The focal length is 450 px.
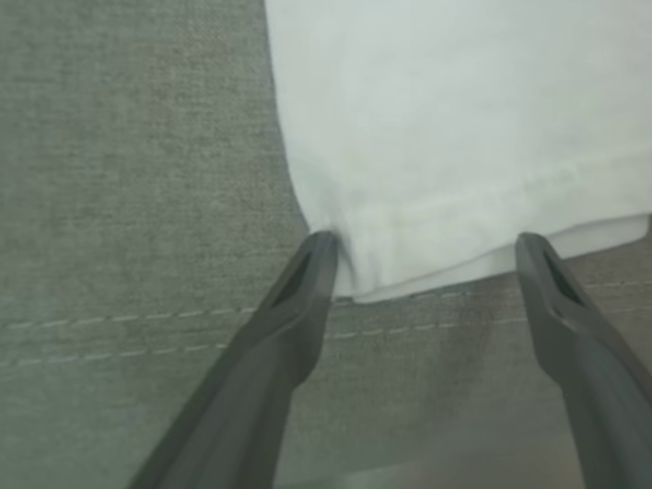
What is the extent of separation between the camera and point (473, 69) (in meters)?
0.107

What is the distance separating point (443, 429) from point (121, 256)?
9.3cm

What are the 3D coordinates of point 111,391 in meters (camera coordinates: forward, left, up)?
(0.112, 0.048, -0.034)

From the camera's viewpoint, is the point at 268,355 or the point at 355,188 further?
the point at 355,188

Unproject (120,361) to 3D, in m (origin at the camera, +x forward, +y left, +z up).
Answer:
(0.109, 0.045, -0.026)

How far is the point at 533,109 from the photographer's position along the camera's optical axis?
11.0 centimetres

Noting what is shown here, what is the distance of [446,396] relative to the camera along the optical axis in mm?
120

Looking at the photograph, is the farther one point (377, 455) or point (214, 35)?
point (377, 455)

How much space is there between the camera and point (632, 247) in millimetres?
115

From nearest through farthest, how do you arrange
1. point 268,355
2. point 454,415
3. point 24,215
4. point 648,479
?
1. point 648,479
2. point 268,355
3. point 24,215
4. point 454,415

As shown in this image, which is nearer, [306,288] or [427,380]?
[306,288]

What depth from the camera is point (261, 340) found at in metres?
0.081

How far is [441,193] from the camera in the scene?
11.0 centimetres

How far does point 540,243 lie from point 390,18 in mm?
65

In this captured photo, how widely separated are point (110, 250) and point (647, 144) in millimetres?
138

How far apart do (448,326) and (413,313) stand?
1.1 cm

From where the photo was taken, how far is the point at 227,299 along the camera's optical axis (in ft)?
0.351

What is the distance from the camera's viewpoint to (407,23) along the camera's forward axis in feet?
0.348

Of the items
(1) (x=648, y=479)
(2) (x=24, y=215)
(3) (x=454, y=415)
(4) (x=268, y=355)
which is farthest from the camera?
(3) (x=454, y=415)

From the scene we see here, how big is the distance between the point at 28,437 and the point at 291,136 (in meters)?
0.092

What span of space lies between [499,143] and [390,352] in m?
0.062

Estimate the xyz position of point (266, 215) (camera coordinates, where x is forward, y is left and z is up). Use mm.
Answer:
(105, 13, 7)

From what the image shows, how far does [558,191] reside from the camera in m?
0.111
